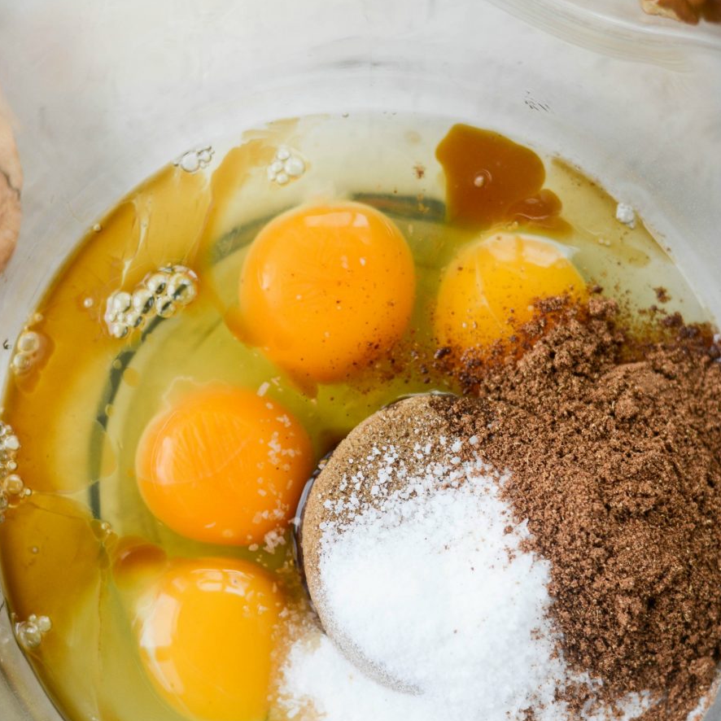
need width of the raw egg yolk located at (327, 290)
3.9 cm

